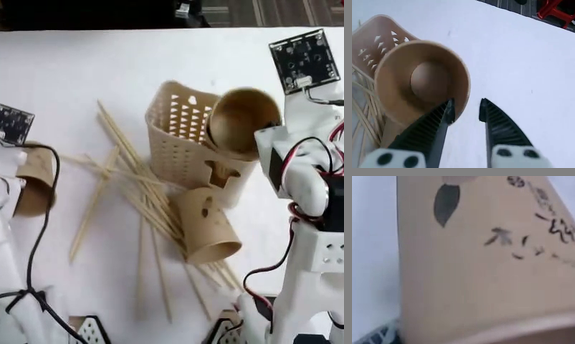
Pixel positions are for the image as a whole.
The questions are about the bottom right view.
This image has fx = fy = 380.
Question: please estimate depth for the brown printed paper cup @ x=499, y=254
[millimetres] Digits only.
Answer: 109

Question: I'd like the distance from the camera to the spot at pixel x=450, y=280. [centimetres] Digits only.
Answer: 11.0

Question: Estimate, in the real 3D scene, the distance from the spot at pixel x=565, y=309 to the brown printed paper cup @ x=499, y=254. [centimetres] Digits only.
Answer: 2.3

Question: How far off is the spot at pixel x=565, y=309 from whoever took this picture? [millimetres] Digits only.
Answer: 97

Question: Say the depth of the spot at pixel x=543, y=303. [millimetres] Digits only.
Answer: 98

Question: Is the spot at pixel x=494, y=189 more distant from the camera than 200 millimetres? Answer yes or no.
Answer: No.

